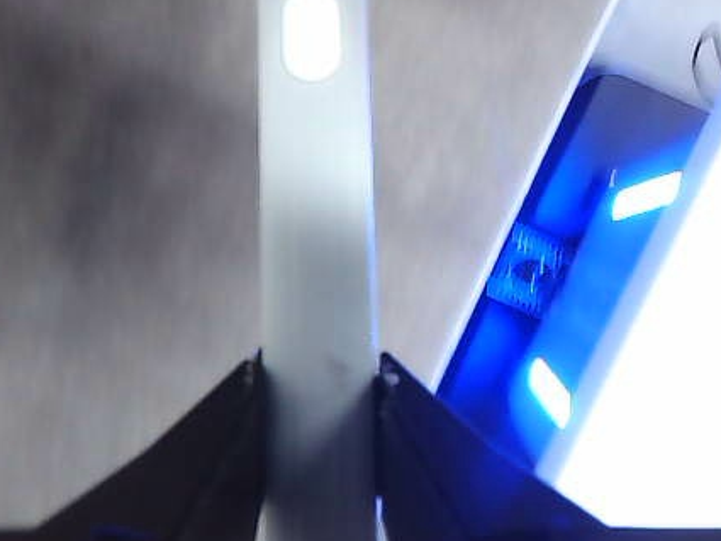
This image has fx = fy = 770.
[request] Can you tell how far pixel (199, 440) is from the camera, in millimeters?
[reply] around 100 mm
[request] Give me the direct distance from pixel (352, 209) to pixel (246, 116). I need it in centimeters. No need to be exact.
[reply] around 15 cm
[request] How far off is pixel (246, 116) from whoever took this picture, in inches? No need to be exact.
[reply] around 10 in
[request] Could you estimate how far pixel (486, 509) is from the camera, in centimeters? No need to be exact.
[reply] around 8 cm
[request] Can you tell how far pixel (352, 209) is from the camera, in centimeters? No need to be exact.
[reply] around 12 cm
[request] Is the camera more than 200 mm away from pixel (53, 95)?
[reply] yes
